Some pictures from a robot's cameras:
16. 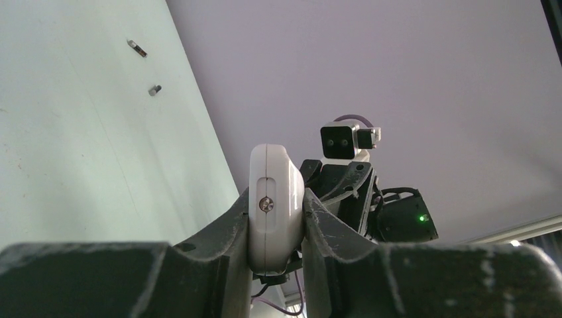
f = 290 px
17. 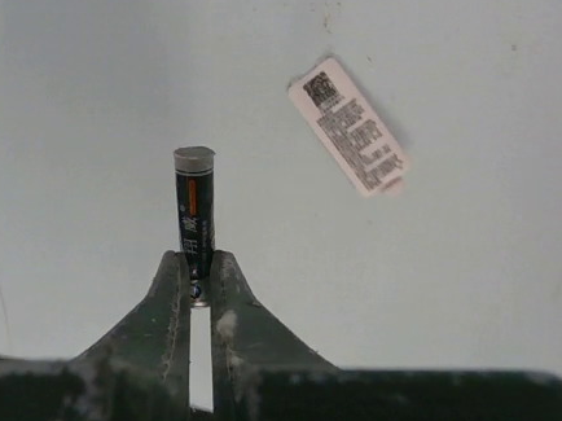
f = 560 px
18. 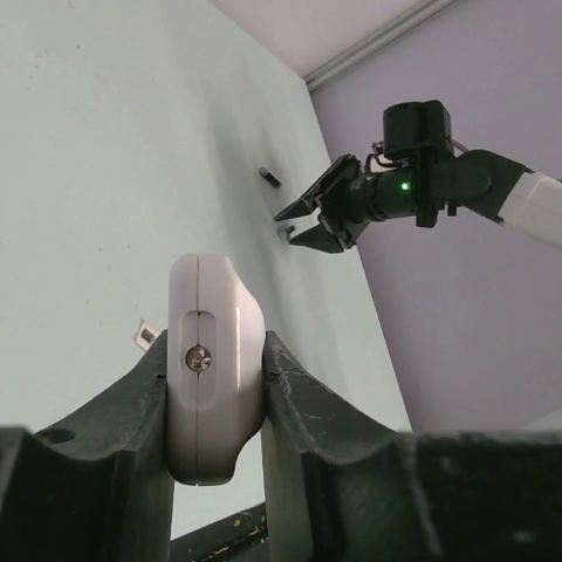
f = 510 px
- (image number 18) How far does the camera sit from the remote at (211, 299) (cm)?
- approx. 10.6 cm
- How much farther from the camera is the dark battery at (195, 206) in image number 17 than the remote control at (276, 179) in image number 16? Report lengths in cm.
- 2.5 cm
